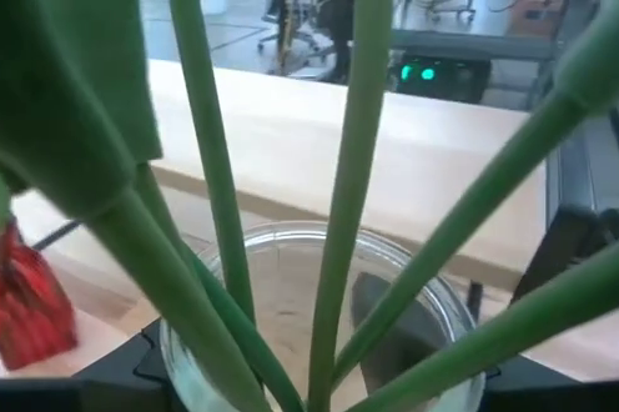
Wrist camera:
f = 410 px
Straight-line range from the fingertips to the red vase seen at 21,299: 24.2 centimetres.
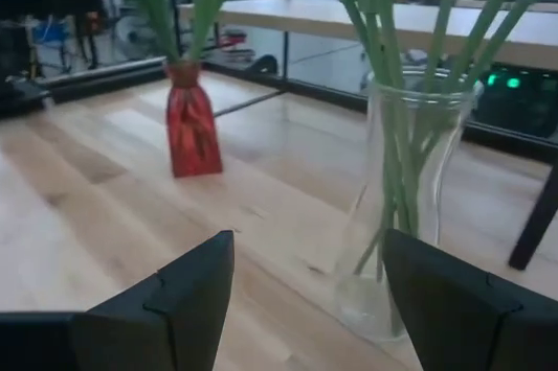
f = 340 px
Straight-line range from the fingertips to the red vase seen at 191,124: 24.7 centimetres.
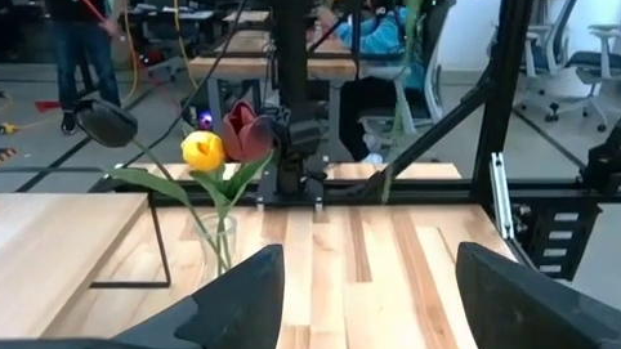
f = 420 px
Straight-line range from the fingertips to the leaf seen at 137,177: 31.6 centimetres.
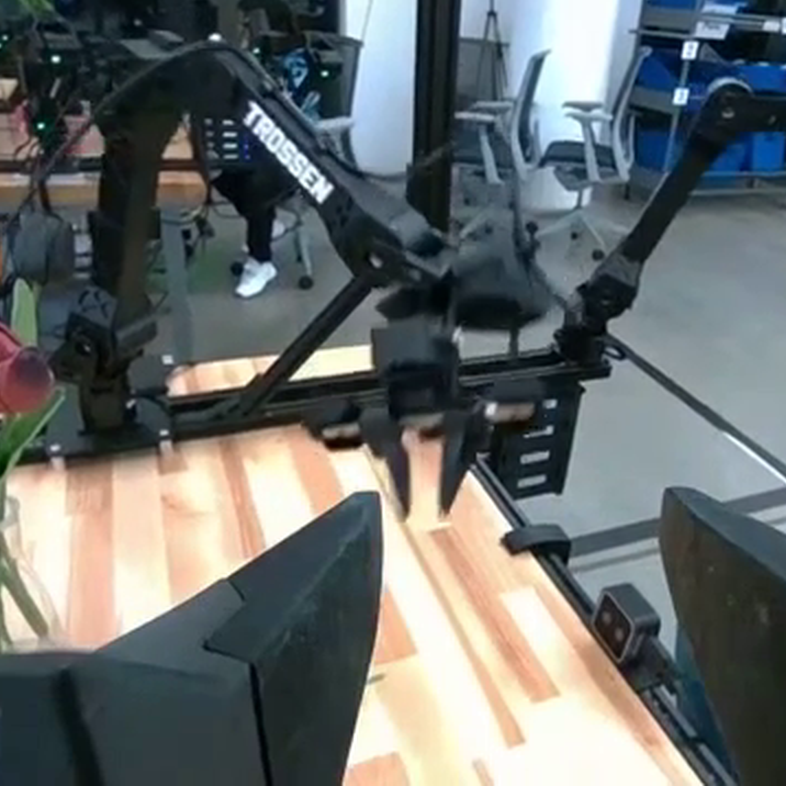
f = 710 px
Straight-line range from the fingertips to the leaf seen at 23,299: 43.7 centimetres.
